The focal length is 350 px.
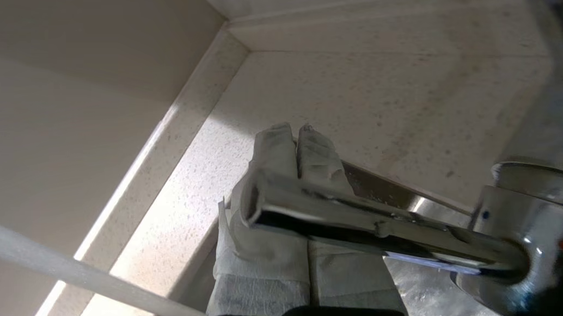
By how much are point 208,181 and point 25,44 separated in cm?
24.3

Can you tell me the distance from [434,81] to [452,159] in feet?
0.20

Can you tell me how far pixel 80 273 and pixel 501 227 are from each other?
0.17m

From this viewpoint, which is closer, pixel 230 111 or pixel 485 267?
pixel 485 267

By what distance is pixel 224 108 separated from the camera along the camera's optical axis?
445mm

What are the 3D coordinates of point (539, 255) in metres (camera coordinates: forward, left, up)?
(0.093, -0.066, -0.025)

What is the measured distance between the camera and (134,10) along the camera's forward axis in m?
0.40

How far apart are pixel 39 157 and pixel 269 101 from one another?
0.27m

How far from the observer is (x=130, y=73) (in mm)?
413

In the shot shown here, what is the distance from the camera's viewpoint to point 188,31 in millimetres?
435

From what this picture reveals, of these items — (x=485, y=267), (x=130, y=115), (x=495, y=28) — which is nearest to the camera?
(x=485, y=267)

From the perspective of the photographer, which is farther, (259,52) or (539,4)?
(259,52)

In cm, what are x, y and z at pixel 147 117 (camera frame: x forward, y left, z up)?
(43.8, 17.2, 5.2)

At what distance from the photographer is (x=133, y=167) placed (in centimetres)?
44.2

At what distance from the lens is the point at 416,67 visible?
0.25 m

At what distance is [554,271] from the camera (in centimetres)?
9.3

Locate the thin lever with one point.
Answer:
(372, 222)

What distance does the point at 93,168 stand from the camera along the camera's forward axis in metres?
0.42
